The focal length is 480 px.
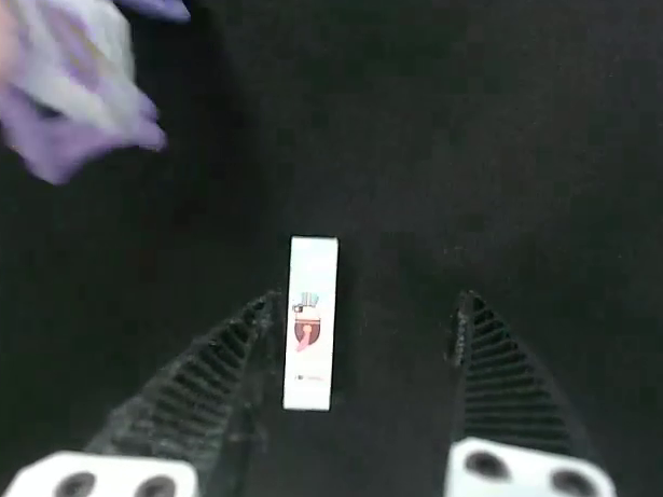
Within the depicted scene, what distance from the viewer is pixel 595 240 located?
0.608 feet

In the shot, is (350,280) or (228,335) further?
(350,280)

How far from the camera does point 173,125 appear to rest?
18.3 cm

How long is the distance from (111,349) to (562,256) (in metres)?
0.172

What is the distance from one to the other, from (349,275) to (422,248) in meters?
0.029

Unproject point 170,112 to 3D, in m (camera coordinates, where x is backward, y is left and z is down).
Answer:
(-0.183, 0.060, -0.051)

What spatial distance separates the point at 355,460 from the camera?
181mm

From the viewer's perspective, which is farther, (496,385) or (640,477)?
(640,477)

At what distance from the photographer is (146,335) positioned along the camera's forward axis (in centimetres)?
18.0

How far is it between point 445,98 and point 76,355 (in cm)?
16.8

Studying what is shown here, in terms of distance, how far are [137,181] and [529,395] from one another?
5.91 inches

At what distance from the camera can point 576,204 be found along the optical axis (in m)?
0.186

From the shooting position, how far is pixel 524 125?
0.187m

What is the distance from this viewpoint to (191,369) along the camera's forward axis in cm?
10.2

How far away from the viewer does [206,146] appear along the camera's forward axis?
0.601 feet

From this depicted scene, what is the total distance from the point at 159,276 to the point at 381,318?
0.084 meters

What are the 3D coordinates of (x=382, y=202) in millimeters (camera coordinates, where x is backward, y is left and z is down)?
(-184, -19, -18)

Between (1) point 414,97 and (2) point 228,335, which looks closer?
(2) point 228,335

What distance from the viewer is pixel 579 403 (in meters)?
0.184

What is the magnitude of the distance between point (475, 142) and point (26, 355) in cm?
18.4

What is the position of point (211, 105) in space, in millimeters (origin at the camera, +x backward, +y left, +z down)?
(-184, 45, -54)
